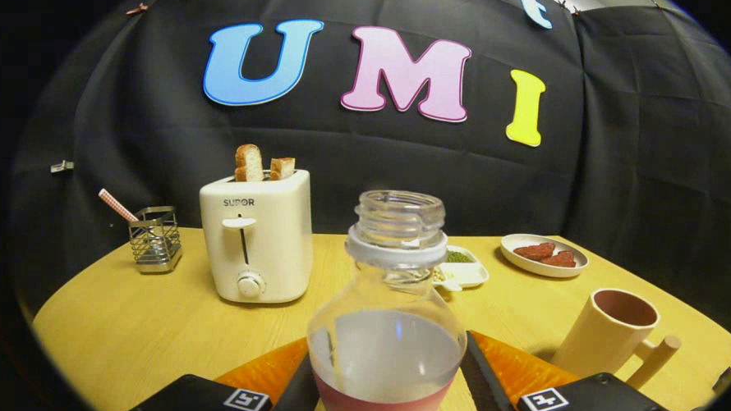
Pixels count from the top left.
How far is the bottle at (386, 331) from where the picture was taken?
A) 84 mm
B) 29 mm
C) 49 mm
A

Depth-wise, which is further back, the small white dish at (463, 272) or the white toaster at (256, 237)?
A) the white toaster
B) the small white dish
B

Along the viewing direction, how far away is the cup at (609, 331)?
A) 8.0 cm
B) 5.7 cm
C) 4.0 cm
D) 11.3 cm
D

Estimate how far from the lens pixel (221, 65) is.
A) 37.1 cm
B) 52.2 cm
B

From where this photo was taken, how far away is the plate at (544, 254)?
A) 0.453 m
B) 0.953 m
A

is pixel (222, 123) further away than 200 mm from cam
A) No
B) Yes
B

